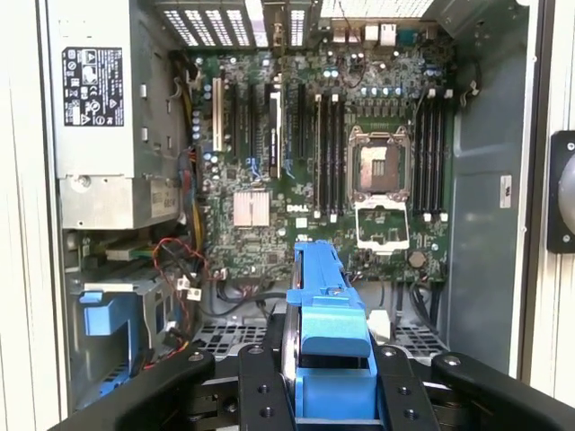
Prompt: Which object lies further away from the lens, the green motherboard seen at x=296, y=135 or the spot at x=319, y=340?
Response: the green motherboard seen at x=296, y=135

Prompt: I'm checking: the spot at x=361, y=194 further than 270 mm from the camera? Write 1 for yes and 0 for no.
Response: 1

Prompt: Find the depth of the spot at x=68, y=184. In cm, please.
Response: I'd say 30.3 cm.

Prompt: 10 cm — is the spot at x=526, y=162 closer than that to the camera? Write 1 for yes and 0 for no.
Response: 0

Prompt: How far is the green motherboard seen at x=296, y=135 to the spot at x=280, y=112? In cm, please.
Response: Somewhere around 7.2 cm.

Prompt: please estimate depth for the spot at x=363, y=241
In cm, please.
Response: 45.1 cm from the camera.

